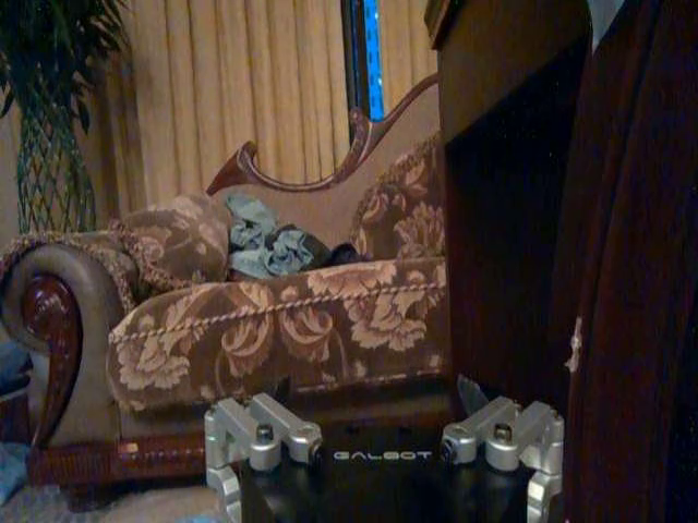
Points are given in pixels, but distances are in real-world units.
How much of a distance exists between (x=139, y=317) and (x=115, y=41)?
1847 mm

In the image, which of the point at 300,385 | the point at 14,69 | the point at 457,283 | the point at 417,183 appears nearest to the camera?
the point at 457,283

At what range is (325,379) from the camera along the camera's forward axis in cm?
87.6

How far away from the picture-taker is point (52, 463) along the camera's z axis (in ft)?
3.284

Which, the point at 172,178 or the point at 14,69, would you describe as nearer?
the point at 14,69

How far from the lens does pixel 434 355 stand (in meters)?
0.864

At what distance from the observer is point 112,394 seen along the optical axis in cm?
91.6

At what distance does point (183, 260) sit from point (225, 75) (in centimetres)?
156.6

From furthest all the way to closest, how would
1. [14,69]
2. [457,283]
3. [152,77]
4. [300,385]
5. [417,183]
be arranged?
[152,77] → [14,69] → [417,183] → [300,385] → [457,283]

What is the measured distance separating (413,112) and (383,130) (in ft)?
0.540

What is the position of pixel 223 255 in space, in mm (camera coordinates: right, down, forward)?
(-465, -38, 1261)

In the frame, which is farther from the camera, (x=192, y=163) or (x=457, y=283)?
(x=192, y=163)

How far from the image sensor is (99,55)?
2.081 metres

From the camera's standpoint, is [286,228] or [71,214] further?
[71,214]

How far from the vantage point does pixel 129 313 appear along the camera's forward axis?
3.349ft

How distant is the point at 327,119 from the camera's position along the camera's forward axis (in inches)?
89.58

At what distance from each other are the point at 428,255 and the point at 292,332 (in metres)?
0.737

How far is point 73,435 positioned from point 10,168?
1.789 meters

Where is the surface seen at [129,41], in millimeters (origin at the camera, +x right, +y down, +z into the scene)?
(-1448, -1105, 2264)

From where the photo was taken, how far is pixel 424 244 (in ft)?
4.721

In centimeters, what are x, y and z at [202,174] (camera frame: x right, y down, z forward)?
(-101.3, -47.8, 236.4)

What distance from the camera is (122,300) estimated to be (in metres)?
1.016

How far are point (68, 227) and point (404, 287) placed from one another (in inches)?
76.77
